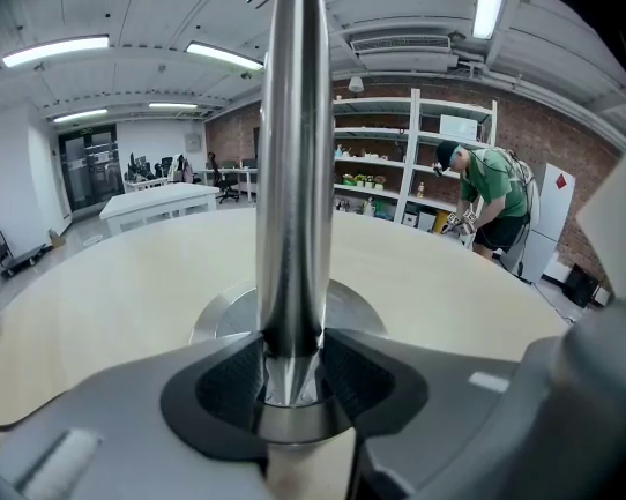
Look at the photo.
farther one between point (243, 158) and point (412, 289) - point (243, 158)
point (246, 222) depth estimate - 43.2cm
point (444, 321) distance to camera - 17.1cm
point (389, 225) z-depth - 47.0cm
point (381, 117) range from camera - 241.4cm
